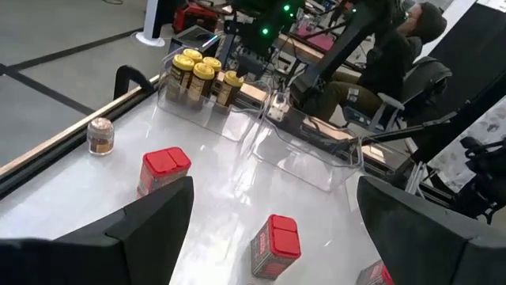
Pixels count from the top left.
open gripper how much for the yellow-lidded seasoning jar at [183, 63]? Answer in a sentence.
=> The width of the yellow-lidded seasoning jar at [183, 63] is 4.7 cm.
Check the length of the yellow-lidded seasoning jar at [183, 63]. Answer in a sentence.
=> The actual length of the yellow-lidded seasoning jar at [183, 63] is close to 11.1 cm.
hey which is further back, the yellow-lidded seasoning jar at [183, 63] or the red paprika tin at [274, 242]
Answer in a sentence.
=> Checking the yellow-lidded seasoning jar at [183, 63] against the red paprika tin at [274, 242], the farther from the camera turns out to be the yellow-lidded seasoning jar.
